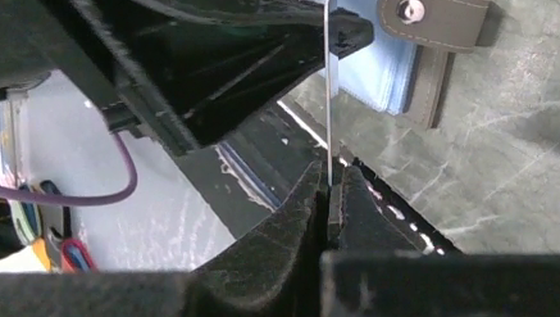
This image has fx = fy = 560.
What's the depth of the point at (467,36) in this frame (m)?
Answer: approx. 0.192 m
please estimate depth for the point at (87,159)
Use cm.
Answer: approx. 64.0 cm
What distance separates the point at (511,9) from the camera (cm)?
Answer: approx. 18.9 cm
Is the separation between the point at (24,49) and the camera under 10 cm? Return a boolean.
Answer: false
